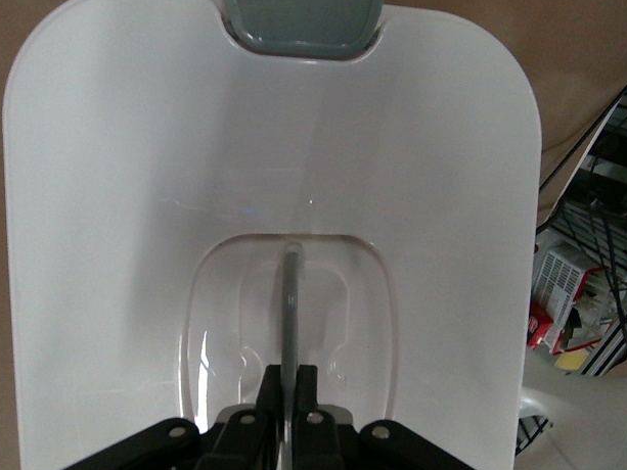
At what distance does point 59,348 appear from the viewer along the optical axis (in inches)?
6.66

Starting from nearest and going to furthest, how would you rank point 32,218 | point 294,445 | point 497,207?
point 294,445, point 32,218, point 497,207

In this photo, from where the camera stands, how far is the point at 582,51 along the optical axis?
1.819ft

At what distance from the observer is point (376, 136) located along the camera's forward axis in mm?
180

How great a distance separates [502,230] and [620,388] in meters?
0.387

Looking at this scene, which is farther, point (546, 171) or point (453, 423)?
point (546, 171)

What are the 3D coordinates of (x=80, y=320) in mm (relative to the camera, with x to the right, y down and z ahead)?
(-102, 37, 172)

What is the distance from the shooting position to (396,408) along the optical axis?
199 millimetres

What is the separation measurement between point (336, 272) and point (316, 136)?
0.210 ft

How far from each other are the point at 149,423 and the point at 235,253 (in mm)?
88

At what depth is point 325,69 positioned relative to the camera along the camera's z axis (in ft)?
0.555

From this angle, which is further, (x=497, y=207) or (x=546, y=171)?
(x=546, y=171)

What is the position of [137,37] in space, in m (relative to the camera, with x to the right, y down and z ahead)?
(-0.070, -0.078, 0.157)

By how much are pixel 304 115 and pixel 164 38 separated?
0.064m

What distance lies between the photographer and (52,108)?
15.5 cm

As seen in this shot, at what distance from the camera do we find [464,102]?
0.579 ft

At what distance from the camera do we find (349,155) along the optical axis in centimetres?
18.0

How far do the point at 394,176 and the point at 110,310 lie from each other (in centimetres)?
14.2

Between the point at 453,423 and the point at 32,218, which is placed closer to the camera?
the point at 32,218

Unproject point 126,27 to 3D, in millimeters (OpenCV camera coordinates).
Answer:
(-73, -81, 155)

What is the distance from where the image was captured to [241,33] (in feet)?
0.529

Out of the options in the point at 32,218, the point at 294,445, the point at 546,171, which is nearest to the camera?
the point at 294,445

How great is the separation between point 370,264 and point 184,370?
102mm
